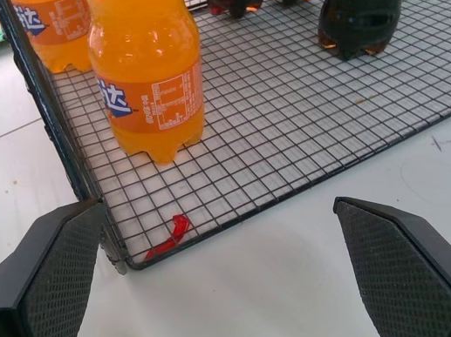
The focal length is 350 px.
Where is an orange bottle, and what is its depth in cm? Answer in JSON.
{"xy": [146, 70], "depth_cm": 17.8}
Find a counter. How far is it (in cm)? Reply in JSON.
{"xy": [276, 314], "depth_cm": 15.9}
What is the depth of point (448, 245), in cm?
6.9
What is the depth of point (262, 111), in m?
0.256
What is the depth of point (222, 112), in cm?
26.0
